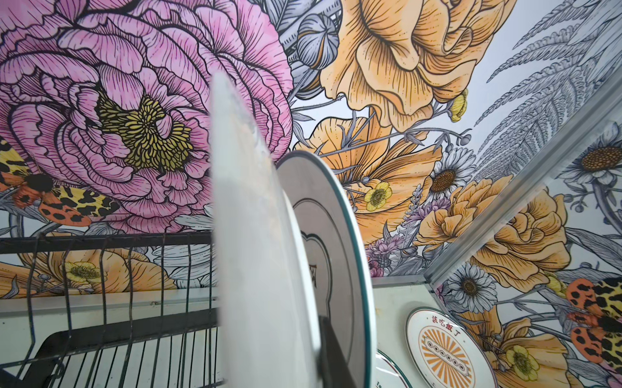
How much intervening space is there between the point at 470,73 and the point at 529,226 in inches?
15.11

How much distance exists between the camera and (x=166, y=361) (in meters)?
0.35

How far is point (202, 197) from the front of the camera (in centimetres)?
33.9

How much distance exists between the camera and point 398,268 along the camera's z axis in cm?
63.2

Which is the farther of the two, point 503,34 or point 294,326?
point 503,34

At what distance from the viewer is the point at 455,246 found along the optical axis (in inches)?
23.96

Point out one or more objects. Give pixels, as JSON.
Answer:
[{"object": "green-rimmed plate", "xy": [329, 235]}, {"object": "held plate", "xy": [242, 235]}]

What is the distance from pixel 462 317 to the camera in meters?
0.61

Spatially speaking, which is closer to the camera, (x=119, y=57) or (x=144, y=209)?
(x=119, y=57)

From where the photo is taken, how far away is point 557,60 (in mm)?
338

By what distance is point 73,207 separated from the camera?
30.1cm

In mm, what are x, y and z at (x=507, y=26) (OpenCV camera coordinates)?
(269, -224, 290)

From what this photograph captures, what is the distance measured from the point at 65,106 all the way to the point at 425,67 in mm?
434

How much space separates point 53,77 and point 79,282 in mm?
335

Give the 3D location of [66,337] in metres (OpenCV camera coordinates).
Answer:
(-0.322, 0.166, 0.292)

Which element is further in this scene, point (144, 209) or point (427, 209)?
point (427, 209)

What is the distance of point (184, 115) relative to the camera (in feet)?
0.87

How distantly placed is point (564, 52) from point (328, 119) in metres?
0.37
